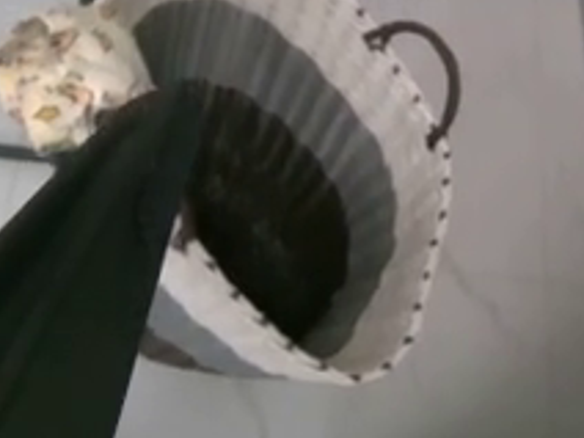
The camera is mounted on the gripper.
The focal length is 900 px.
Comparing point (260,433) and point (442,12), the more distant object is point (442,12).
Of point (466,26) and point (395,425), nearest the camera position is point (395,425).
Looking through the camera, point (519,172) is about 5 ft away.
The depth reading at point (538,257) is 5 ft.
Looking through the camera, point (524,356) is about 5 ft away.
